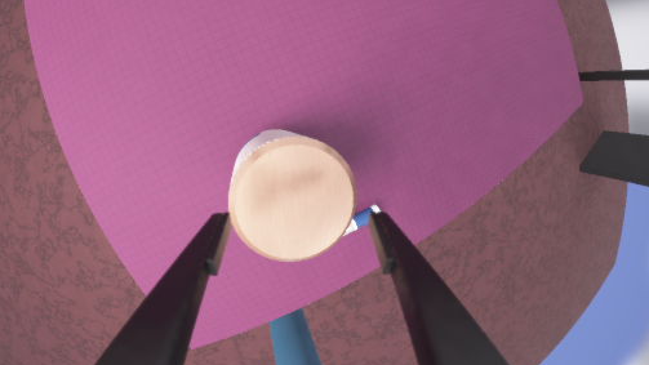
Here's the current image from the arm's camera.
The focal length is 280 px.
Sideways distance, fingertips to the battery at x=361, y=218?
I'd say 0.061 m to the right.
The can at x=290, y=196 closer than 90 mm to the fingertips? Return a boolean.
True
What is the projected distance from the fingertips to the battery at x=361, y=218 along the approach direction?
0.129 m ahead.
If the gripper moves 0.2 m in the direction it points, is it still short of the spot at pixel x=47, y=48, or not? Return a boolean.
False
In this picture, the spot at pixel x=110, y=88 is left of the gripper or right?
Pretty sure it's left.
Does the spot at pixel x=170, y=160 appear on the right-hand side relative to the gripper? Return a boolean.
False
